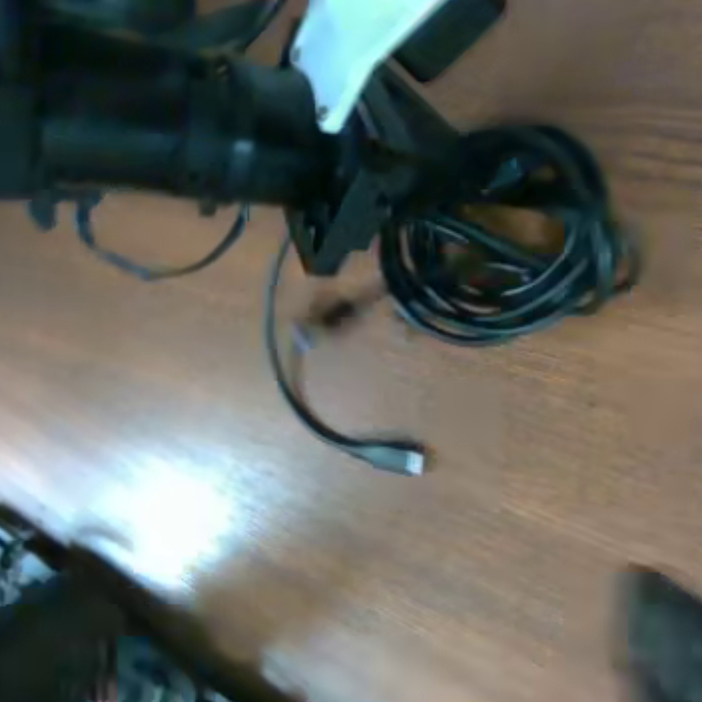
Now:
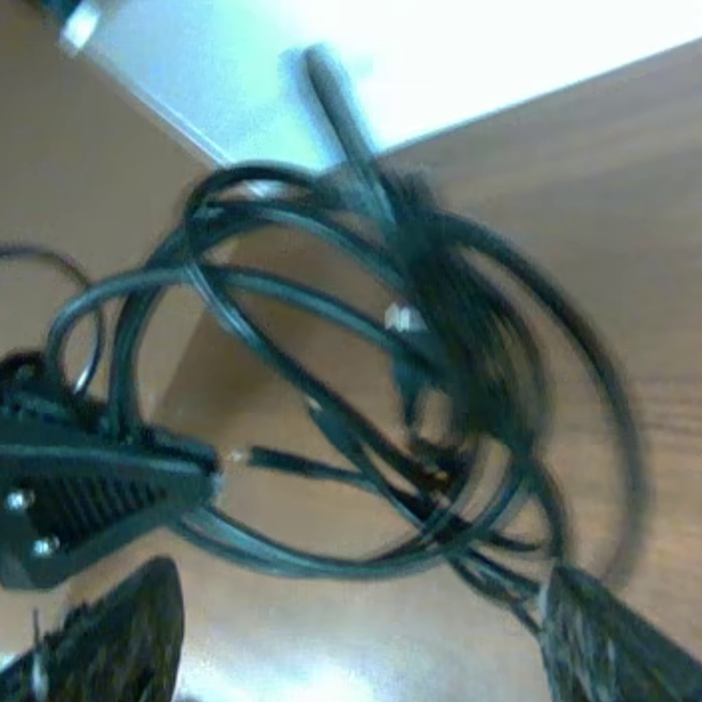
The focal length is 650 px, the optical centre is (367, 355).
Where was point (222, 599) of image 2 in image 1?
[34, 382]
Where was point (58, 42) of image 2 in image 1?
out of view
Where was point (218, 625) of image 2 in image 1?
[32, 413]
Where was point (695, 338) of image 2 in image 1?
[675, 40]
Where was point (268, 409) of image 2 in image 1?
hidden
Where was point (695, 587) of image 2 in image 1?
[629, 388]
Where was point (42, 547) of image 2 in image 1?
moved
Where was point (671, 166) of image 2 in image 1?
out of view
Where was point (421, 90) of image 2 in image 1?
out of view
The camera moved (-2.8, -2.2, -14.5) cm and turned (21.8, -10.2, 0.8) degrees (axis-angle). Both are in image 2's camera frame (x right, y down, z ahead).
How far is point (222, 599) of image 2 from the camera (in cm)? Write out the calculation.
Same point in image 1: (34, 382)
Lens distortion: small
Without the rotation = (34, 382) rotated by (-21.8, 10.2, -0.8) degrees = (149, 639)
Parallax in x = 149 − 222 = -73 px
Pixels from centre = 149 − 367 = -218 px
Depth = (focal length × move right − pixels from centre × move ahead) / parallax = (650 × (-2.8) − (-218) × (-14.5)) / (-73) = (-1820 − 3161) / (-73) = -4981 / (-73) = 68.2 cm
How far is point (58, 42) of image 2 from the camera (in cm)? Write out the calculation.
Same point in image 1: out of view, so can't triangulate
Depth ≈ 93.5 cm
